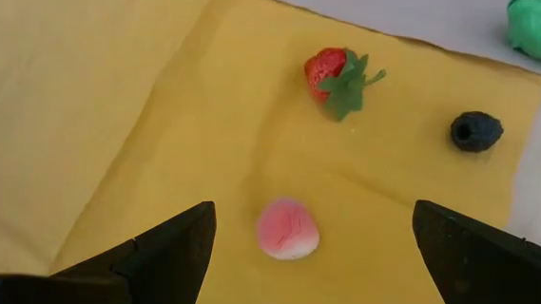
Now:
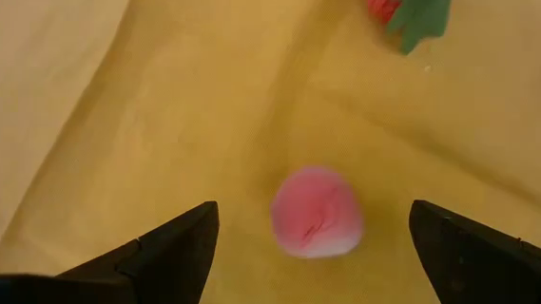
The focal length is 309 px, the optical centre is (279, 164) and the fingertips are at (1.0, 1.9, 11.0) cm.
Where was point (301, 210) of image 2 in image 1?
[276, 224]
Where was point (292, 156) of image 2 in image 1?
[269, 191]
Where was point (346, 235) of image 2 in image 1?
[307, 241]
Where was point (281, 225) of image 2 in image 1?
[262, 236]
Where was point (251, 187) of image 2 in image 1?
[242, 213]
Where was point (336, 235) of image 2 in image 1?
[300, 241]
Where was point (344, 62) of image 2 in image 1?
[299, 127]
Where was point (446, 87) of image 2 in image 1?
[365, 142]
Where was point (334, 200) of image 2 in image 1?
[296, 218]
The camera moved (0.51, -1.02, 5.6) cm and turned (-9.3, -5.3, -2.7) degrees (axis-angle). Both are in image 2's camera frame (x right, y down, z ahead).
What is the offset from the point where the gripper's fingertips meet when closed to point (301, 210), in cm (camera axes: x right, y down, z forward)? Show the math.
In image 1: (276, 224)
Lens distortion: small
With the camera's turn undone = (276, 224) rotated by (9.3, 5.3, 2.7) degrees = (303, 174)
Shift in y = 174 - 210 = -36 px
Pixels from centre = 174 - 164 = 10 px
Depth = (focal length * move down - pixels from centre * move ahead) / shift = (309 * (-1.02) - 10 * 5.6) / (-36) = (-315.18 - 56) / (-36) = -371.18 / (-36) = 10.3 cm
Right of the camera = (x - centre x) * depth / focal length = (301 - 279) * 10.3 / 309 = 0.7 cm
Down from the camera = (y - centre y) * depth / focal length = (210 - 164) * 10.3 / 309 = 1.5 cm
Offset = (right, down, depth) - fingertips = (0.7, 1.5, 10.3) - (1.0, 1.9, 11.0) = (-0.3, -0.4, -0.7) cm
If I closed now, would that point be between the fingertips? yes
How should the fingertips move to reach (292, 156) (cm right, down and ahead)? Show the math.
In image 1: (269, 191)
Lens distortion: small
With the camera's turn undone = (269, 191) rotated by (9.3, 5.3, 2.7) degrees = (298, 141)
Shift in y = 141 - 156 = -15 px
Pixels from centre = 141 - 164 = -23 px
Depth = (focal length * move down - pixels from centre * move ahead) / shift = (309 * (-1.02) - (-23) * 5.6) / (-15) = (-315.18 - (-128.8)) / (-15) = -186.38 / (-15) = 12.4 cm
Right of the camera = (x - centre x) * depth / focal length = (292 - 279) * 12.4 / 309 = 0.5 cm
Down from the camera = (y - centre y) * depth / focal length = (156 - 164) * 12.4 / 309 = -0.3 cm
Offset = (right, down, depth) - fingertips = (0.5, -0.3, 12.4) - (1.0, 1.9, 11.0) = (-0.5, -2.2, 1.4) cm
If I closed now, would that point be between the fingertips? no
